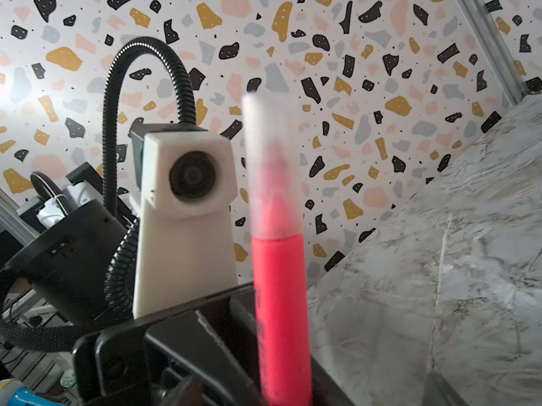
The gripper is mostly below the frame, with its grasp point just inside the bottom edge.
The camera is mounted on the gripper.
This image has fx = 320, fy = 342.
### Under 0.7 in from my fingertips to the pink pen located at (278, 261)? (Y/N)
N

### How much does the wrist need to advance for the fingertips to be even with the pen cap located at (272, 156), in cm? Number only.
2.3

